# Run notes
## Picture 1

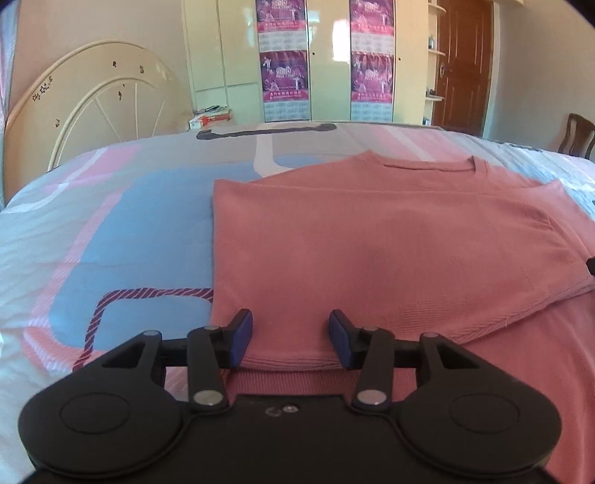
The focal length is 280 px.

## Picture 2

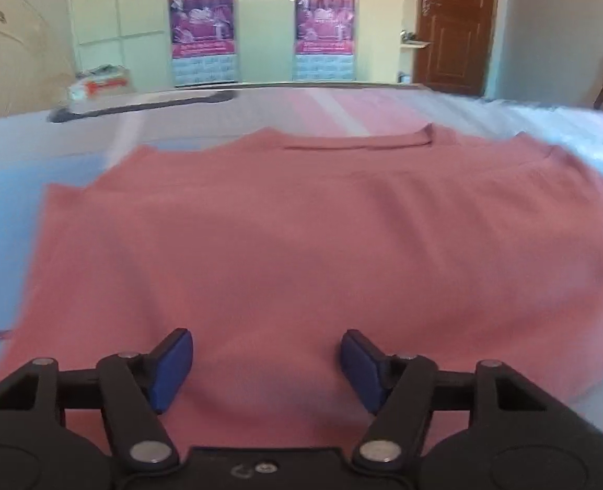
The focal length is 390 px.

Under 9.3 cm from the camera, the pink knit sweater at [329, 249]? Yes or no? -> no
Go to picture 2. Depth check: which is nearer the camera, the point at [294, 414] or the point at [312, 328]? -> the point at [294, 414]
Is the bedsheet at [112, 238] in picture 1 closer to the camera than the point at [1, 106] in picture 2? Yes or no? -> yes
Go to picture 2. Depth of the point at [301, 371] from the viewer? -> 14.9 cm
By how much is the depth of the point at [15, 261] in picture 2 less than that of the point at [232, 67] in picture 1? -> 176.9 cm
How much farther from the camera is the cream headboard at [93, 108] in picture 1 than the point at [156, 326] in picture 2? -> 63.2 cm
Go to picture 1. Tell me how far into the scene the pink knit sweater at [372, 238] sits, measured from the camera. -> 21.8 cm
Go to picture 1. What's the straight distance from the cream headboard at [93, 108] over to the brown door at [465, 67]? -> 364.5 cm
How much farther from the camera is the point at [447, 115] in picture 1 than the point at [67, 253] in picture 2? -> 249.7 cm
